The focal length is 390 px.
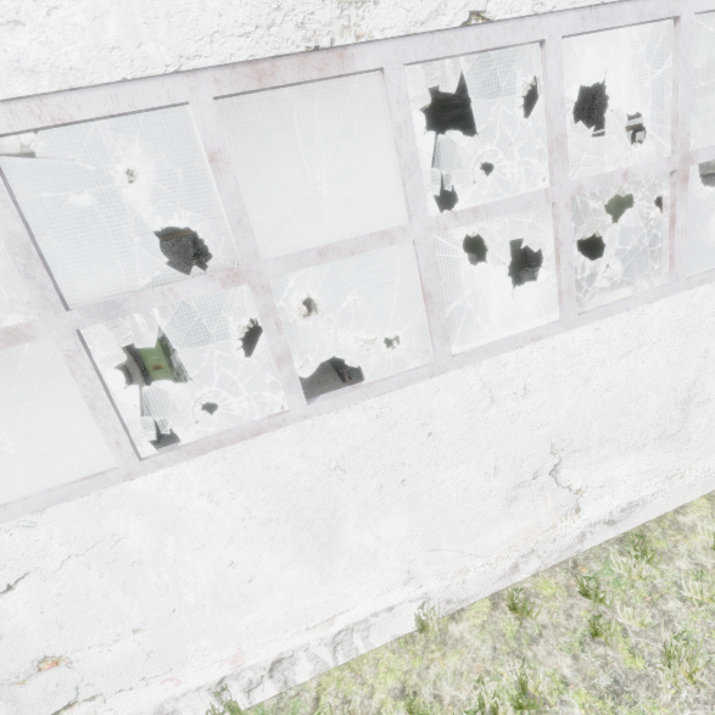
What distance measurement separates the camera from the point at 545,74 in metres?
2.94

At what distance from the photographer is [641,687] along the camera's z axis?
3307 mm

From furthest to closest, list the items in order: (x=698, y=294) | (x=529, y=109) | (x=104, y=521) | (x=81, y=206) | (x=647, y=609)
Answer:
1. (x=529, y=109)
2. (x=81, y=206)
3. (x=698, y=294)
4. (x=647, y=609)
5. (x=104, y=521)

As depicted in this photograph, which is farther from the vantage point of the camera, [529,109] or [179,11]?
[529,109]

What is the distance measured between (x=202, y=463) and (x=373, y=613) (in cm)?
237

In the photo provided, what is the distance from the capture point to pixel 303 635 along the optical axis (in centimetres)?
381

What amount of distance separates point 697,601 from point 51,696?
19.0ft

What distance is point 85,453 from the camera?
334 inches

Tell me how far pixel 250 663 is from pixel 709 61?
58.8 feet

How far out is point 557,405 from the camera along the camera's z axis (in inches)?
150

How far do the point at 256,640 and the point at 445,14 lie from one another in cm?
529

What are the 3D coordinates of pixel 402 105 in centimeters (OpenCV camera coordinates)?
(32, -180, 272)

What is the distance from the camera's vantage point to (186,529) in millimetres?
3189

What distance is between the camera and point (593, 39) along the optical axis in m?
10.1

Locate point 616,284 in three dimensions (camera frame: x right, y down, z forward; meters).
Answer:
(8.50, -2.41, 12.63)

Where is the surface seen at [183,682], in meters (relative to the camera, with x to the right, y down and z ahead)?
(-1.56, 2.91, 3.61)

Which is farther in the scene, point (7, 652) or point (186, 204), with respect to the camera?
point (186, 204)

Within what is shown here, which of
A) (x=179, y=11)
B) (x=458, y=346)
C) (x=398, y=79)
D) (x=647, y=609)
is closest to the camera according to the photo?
(x=179, y=11)

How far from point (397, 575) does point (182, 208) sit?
63.2 ft

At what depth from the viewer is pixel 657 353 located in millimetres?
3970

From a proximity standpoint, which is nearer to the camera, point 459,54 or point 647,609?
point 459,54

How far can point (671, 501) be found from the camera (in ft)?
15.4

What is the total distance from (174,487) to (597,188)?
14.0 ft
